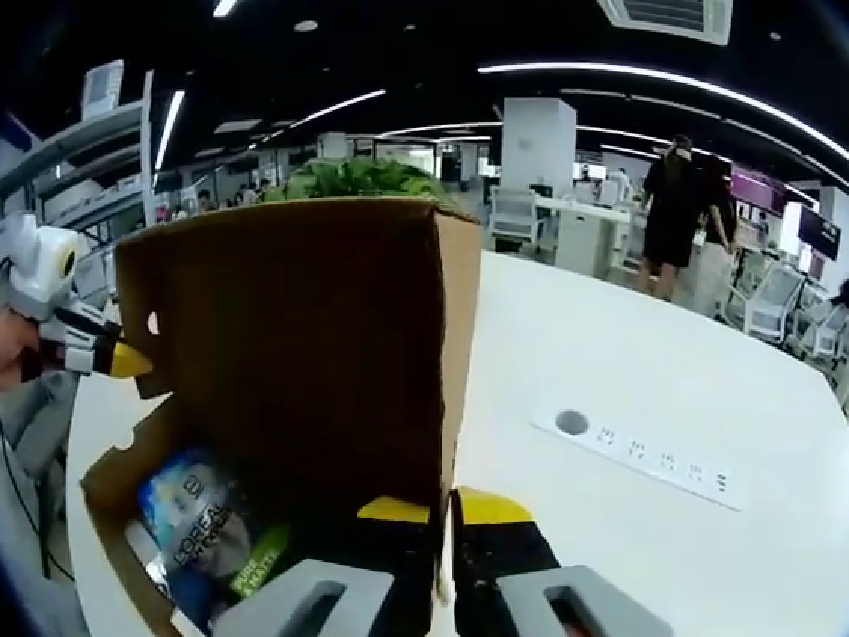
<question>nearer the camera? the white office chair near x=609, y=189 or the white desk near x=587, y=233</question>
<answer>The white desk.</answer>
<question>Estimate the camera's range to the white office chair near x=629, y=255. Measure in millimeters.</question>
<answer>2443 mm.</answer>
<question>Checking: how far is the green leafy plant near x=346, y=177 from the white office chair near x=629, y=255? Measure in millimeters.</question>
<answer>2754 mm.</answer>
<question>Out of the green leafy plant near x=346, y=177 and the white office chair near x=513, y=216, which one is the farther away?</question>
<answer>The white office chair.</answer>
